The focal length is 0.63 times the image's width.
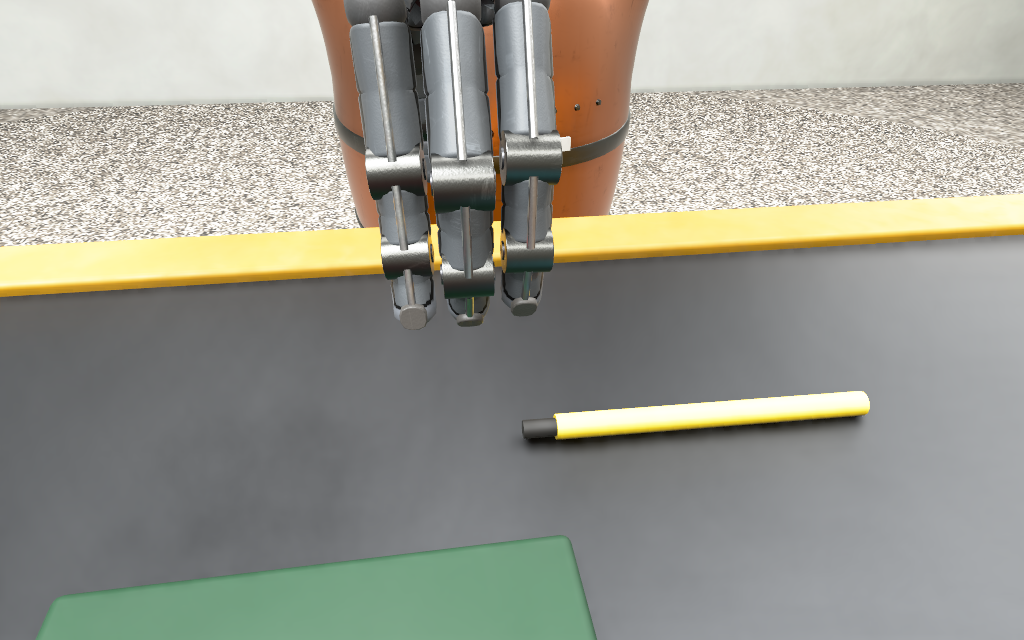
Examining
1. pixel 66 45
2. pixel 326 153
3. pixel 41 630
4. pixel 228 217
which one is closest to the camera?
pixel 41 630

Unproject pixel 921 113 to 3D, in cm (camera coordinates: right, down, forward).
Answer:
(219.7, -110.8, 352.3)

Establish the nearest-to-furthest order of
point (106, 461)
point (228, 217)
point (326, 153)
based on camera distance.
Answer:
point (106, 461), point (228, 217), point (326, 153)

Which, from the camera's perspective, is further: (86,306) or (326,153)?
(326,153)

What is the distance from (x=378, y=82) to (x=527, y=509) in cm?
23.0

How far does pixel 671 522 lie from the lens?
31.8cm

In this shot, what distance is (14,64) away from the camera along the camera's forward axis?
3168 mm

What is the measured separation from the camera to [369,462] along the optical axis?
0.345 m

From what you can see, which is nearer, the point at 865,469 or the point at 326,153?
the point at 865,469

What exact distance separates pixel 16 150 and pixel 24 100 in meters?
0.610

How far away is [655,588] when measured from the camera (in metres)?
0.289

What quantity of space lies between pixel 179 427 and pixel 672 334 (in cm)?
30.6

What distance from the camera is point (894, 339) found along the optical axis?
1.451ft

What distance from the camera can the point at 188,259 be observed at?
0.488m

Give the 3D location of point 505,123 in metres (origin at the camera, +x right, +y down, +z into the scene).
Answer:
(-0.002, -0.046, 0.152)

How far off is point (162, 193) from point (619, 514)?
2.686 metres

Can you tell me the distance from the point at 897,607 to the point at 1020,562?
7.2 cm

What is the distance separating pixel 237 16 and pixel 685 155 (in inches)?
88.68

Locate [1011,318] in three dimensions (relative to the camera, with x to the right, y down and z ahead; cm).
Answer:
(35.4, -0.1, 46.5)

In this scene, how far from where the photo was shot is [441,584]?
0.278 metres

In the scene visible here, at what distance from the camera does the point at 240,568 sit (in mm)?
293

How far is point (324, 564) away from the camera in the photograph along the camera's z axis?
28.5cm

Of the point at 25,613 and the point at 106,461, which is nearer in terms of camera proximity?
the point at 25,613
